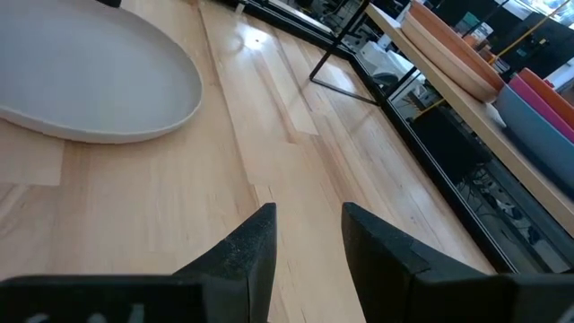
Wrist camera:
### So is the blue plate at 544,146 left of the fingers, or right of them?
right

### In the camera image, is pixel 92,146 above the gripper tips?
yes

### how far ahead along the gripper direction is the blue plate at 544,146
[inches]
6.6

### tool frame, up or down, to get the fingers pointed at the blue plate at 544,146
down

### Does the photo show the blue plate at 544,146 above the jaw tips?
yes

